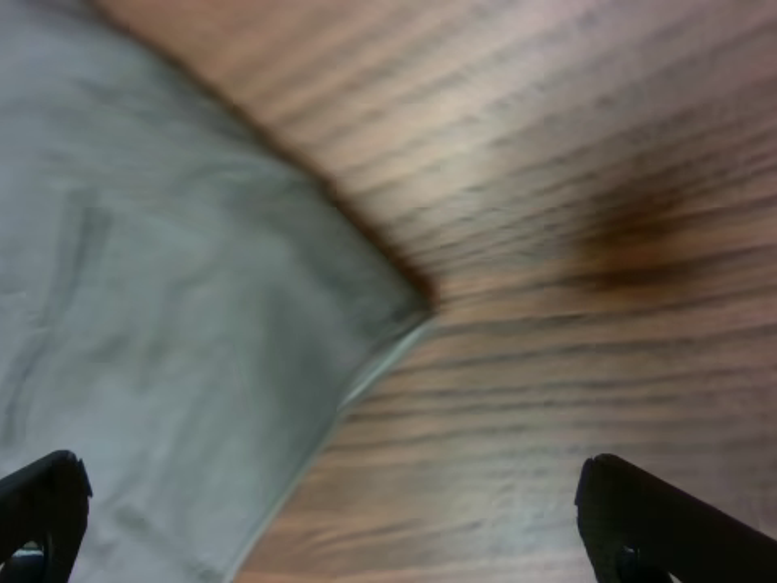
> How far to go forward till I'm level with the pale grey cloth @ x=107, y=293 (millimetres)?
Something like 88 mm.
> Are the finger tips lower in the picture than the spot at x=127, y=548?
No.
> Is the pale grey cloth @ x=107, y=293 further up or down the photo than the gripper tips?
In the photo, the pale grey cloth @ x=107, y=293 appears further up.
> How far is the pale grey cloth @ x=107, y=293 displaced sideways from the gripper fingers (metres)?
Estimate: 0.076 m to the left.
